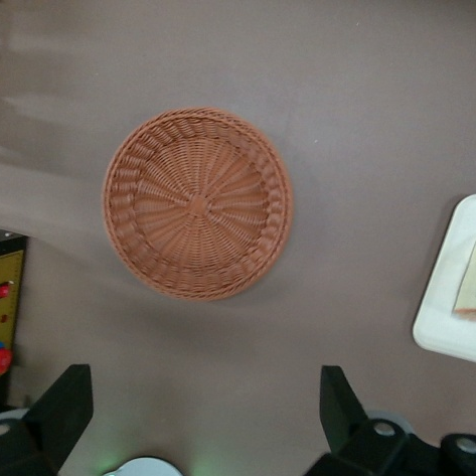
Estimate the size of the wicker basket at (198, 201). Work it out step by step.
True size ≈ 28.9 cm
Opposite edges: (197, 109), (197, 299)
Apparent size = 299 − 109 = 190 px
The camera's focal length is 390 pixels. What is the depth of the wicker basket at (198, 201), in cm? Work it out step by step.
Distance = focal length × true size / apparent size = 390 × 28.9 / 190 = 59.3 cm
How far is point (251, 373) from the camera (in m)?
0.691
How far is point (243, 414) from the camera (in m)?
0.705
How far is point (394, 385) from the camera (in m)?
0.676
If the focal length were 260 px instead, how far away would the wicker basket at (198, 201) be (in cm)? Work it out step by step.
Distance = focal length × true size / apparent size = 260 × 28.9 / 190 = 39.5 cm
